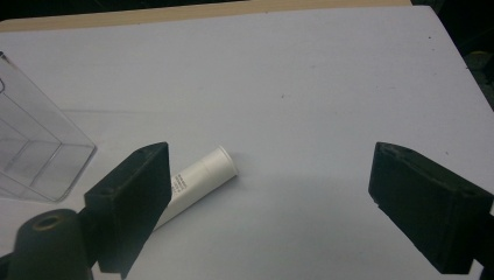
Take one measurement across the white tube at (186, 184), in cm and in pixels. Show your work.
Actual span ≈ 2.3 cm
Edge pixels: (179, 173), (197, 200)
Span in the image = √((197 − 179)² + (200 − 173)²) = 32 px
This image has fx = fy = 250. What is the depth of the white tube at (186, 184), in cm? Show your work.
Depth = focal length × actual span / span in the image = 250 × 2.3 / 32 = 18.0 cm
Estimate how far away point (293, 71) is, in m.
0.259
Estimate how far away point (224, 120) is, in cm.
23.3
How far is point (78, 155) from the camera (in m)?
0.231
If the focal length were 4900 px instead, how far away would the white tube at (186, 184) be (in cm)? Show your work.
Depth = focal length × actual span / span in the image = 4900 × 2.3 / 32 = 352.2 cm
